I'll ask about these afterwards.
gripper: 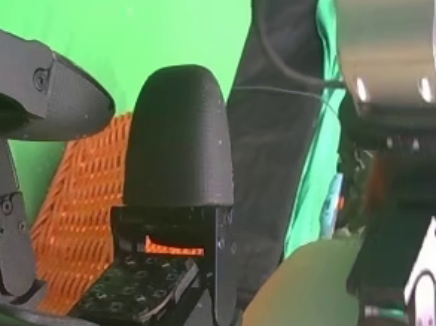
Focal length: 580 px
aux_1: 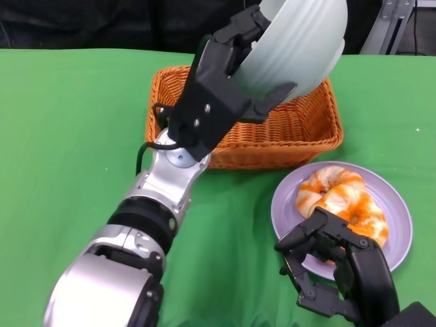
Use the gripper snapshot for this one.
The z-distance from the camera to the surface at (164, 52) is 0.578 meters.
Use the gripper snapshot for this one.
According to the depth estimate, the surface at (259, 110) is 1.155 meters from the camera.
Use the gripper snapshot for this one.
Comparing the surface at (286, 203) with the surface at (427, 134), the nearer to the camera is the surface at (427, 134).
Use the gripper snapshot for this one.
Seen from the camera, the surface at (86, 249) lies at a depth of 0.330 meters.
